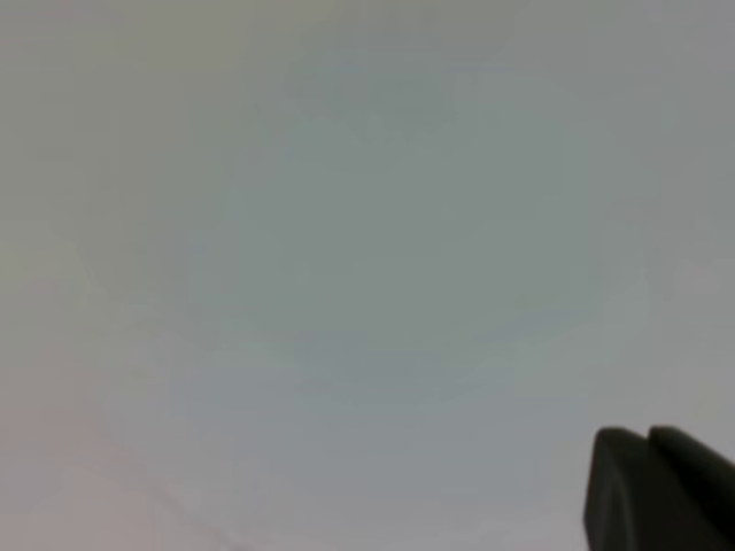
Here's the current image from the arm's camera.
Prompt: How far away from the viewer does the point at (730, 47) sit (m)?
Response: approximately 0.355 meters

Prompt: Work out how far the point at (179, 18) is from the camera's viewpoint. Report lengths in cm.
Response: approximately 35.0 centimeters

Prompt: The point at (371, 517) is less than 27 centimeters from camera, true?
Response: no

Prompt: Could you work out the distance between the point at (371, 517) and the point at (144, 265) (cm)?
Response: approximately 28.3 centimeters

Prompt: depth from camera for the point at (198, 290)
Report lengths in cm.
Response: approximately 41.5 centimeters

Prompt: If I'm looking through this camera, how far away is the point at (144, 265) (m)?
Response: approximately 0.408 meters

